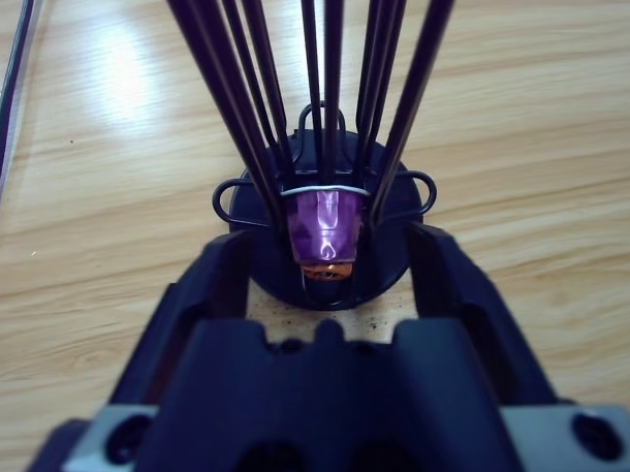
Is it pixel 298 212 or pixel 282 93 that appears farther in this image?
pixel 282 93

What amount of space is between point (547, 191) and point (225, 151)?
8.02 inches

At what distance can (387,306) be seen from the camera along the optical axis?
167mm

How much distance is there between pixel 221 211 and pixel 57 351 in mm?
116

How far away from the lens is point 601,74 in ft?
0.692

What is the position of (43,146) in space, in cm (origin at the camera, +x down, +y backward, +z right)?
(-5.9, -20.7, -17.8)

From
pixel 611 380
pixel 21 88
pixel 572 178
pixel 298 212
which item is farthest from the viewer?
pixel 21 88

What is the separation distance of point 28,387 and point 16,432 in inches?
0.89

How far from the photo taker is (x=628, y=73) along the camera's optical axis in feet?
0.692

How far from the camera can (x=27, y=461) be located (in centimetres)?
14.8

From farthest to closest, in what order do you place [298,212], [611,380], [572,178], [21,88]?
[21,88] > [572,178] > [611,380] > [298,212]

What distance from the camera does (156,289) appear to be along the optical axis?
0.174m

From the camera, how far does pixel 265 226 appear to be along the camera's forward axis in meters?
0.170

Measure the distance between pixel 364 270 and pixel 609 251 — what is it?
0.149m

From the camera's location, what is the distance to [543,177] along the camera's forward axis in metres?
0.188

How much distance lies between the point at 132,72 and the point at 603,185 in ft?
1.060

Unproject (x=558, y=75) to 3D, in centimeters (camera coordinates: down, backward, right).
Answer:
(-11.4, -21.1, 17.2)

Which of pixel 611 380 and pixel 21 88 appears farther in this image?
pixel 21 88

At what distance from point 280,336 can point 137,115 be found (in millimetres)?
174

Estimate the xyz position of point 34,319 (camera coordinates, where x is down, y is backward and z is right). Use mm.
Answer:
(46, -171, -155)

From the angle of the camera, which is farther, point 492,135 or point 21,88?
point 21,88

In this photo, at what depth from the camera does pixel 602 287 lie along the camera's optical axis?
0.542ft

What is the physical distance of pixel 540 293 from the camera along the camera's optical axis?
0.543ft
